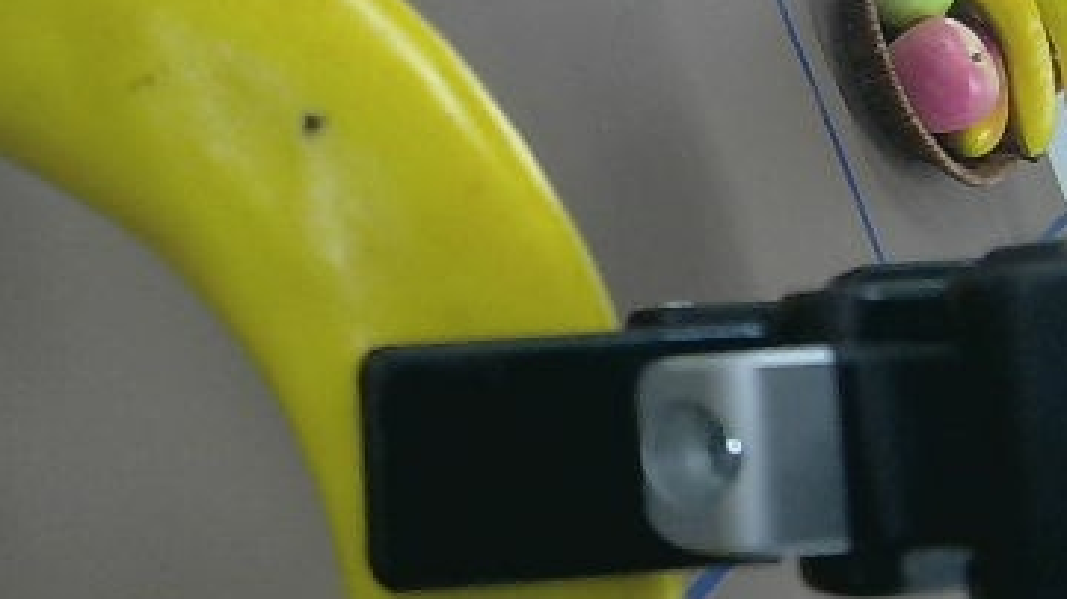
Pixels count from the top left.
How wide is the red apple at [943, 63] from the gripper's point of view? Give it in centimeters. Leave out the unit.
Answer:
6.6
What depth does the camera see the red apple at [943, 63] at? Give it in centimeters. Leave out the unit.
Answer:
99.4
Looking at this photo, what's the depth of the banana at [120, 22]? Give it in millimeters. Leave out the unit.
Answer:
156
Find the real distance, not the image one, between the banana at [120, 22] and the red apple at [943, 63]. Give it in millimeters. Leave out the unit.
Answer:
939
